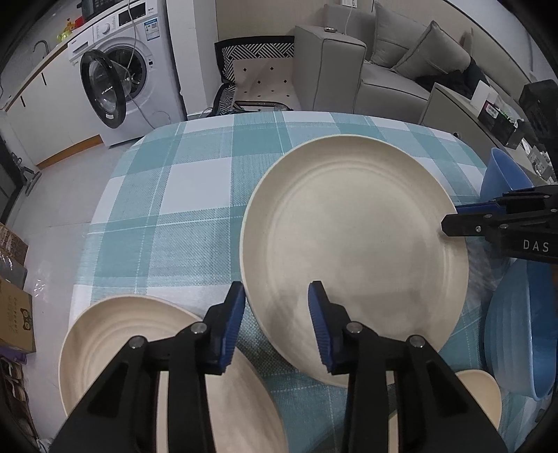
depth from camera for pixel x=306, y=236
I'd say 156 millimetres.

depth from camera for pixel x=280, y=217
I'd say 158 millimetres.

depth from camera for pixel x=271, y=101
I'd say 1178 millimetres.

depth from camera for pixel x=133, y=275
I'd say 160 millimetres.

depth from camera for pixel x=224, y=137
I'd say 261 millimetres.

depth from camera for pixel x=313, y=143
I'd say 161 millimetres.

